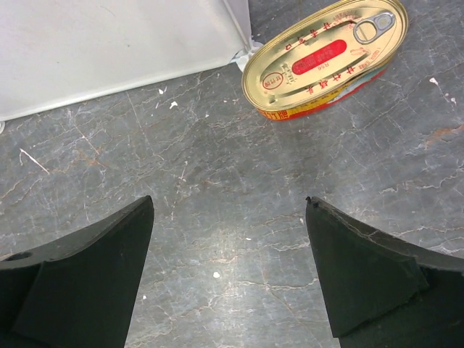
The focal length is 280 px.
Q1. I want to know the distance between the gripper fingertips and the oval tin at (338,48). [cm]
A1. 18.8

